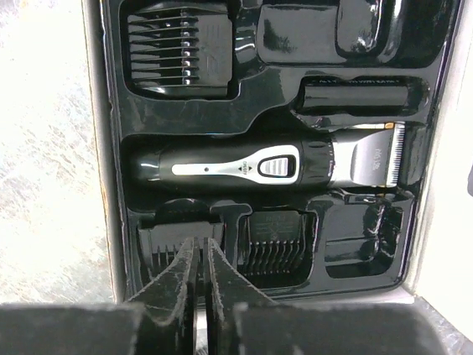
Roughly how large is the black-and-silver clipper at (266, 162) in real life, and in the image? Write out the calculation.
Physical size ≈ 17.1 cm
Edges: (133, 172), (400, 154)
Size in pixels = √((400 - 133)² + (172 - 154)²) = 268 px
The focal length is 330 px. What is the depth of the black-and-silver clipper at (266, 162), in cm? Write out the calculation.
Distance = focal length · physical size / size in pixels = 330 · 17.1 / 268 = 21.1 cm
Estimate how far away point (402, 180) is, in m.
0.216
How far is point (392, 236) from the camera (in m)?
0.222
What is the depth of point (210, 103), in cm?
17.8
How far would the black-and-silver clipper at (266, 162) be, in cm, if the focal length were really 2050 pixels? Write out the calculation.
Distance = focal length · physical size / size in pixels = 2050 · 17.1 / 268 = 130.8 cm
